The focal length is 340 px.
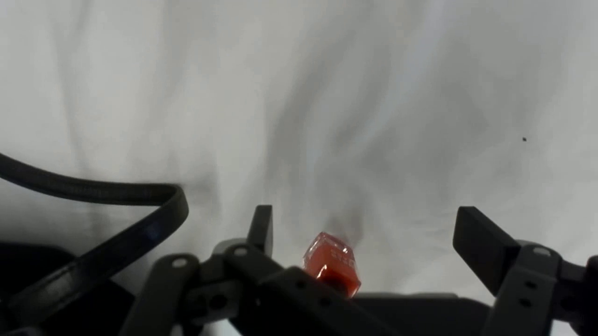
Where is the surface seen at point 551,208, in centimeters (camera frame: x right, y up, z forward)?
(17.2, -2.7, 23.4)

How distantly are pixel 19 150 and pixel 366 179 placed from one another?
0.23 metres

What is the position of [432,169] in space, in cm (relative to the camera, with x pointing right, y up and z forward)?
(8.7, 0.1, 22.7)

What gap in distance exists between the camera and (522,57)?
0.679ft

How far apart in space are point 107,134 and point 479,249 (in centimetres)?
22.4

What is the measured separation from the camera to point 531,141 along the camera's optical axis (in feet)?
0.72

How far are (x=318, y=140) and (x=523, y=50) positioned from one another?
5.27 inches

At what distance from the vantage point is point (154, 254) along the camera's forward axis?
0.812 feet

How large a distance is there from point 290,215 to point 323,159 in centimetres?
4.6

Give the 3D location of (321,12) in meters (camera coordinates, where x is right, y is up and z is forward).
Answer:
(0.012, 0.093, 0.203)

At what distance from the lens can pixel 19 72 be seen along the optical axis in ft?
0.71

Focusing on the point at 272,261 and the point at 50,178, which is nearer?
the point at 272,261

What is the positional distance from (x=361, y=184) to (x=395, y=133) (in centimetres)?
4.0

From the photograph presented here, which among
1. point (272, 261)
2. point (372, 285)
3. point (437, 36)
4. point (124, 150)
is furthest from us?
point (372, 285)

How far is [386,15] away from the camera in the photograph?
0.663 feet

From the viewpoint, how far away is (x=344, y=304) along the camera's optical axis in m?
0.08

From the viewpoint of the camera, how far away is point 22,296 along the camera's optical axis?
0.452 feet

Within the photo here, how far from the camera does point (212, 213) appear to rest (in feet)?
0.78

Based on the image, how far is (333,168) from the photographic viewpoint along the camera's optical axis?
0.23 meters

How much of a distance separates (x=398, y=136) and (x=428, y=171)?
1.23 inches

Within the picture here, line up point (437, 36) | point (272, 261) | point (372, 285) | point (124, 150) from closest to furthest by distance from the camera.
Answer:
point (272, 261) → point (437, 36) → point (124, 150) → point (372, 285)

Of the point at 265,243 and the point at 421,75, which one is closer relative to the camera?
the point at 265,243

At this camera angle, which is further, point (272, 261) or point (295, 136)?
point (295, 136)
